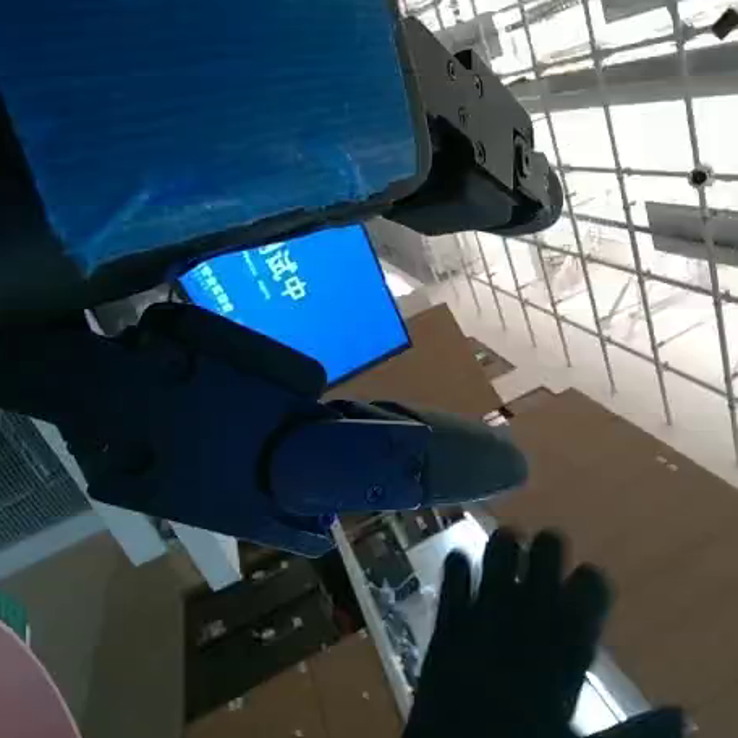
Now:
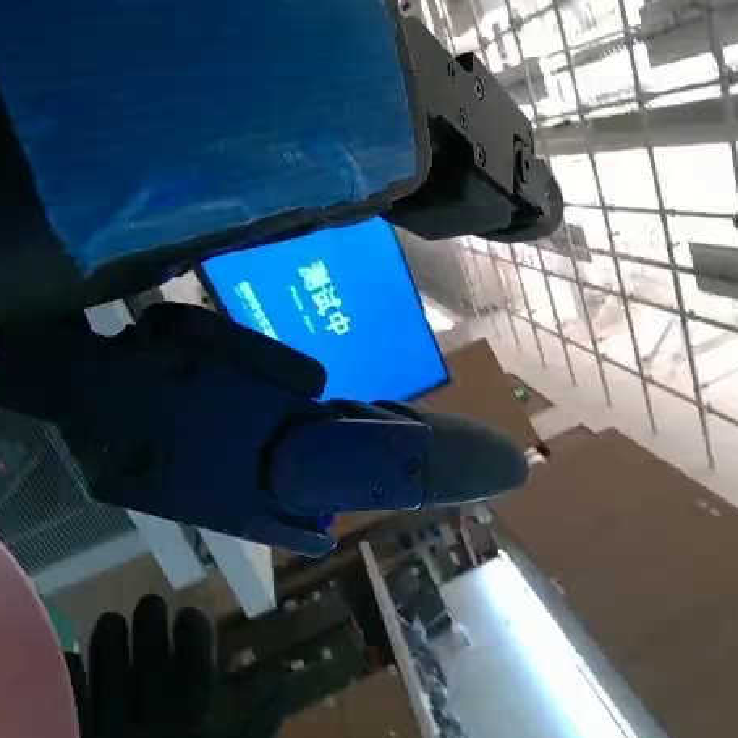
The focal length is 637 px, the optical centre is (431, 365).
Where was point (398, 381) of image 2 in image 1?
[361, 347]
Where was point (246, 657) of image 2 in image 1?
[216, 630]
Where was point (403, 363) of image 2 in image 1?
[364, 328]
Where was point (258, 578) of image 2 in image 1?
[223, 553]
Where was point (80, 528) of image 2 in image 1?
[32, 509]
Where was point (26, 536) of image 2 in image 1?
out of view
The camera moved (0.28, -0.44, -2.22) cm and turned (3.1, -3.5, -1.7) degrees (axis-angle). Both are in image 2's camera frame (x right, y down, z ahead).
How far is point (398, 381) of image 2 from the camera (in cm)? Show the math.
In image 1: (361, 347)
Lens distortion: small
With the camera's turn undone = (361, 347) rotated by (-3.1, 3.5, 1.7) degrees = (400, 380)
Disparity in x = 400 − 398 = 2 px, too small to triangulate
Depth ≈ 129.2 cm
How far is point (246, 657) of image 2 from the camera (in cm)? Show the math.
In image 1: (216, 630)
Lens distortion: small
With the camera's turn undone = (216, 630) rotated by (-3.1, 3.5, 1.7) degrees = (246, 660)
Disparity in y = 660 − 657 = 3 px, too small to triangulate
Depth ≈ 297.9 cm
